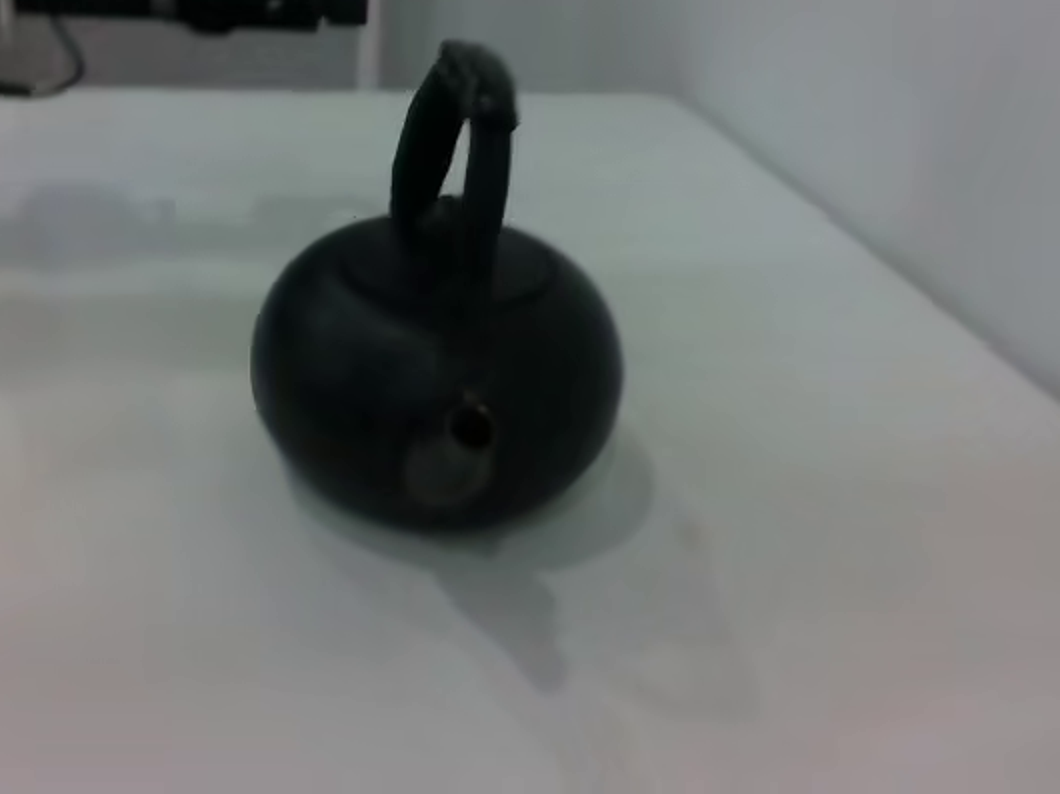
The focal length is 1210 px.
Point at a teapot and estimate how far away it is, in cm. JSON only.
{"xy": [441, 363], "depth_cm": 36.8}
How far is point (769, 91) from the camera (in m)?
0.708
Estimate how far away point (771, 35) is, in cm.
69.8
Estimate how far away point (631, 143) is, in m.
0.747
